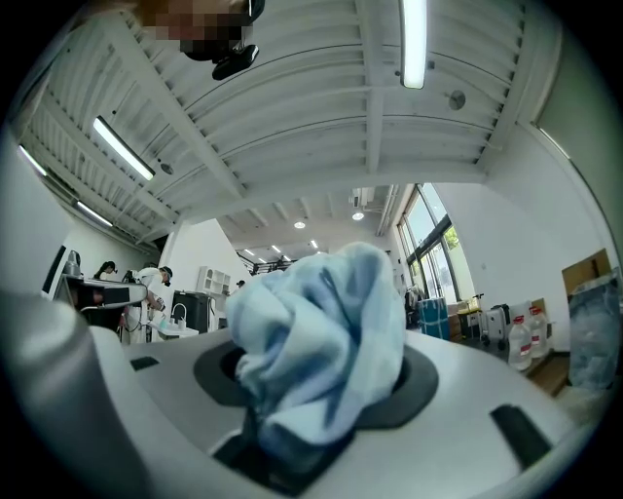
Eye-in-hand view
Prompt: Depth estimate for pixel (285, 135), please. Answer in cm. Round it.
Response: Around 146 centimetres.

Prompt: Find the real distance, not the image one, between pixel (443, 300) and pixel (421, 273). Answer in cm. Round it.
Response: I'd say 291 centimetres.

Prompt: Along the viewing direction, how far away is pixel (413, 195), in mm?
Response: About 4701 millimetres.

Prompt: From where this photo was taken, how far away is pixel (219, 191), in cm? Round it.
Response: 213 centimetres or so.

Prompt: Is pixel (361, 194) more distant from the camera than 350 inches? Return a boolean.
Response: false

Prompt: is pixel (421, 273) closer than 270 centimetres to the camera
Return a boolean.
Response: false

